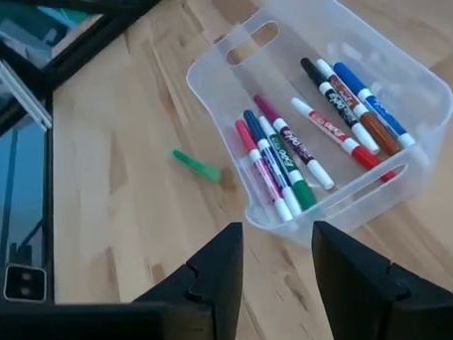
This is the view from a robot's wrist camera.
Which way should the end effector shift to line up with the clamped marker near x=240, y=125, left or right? left
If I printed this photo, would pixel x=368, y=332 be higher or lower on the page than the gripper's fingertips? lower
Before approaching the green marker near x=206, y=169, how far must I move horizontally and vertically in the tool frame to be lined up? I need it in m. 0.058 m to the left / 0.055 m down
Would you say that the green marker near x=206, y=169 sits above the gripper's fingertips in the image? yes
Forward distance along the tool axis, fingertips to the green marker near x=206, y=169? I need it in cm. 22.7 cm
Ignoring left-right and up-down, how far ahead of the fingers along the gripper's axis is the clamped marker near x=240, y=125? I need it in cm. 23.5 cm
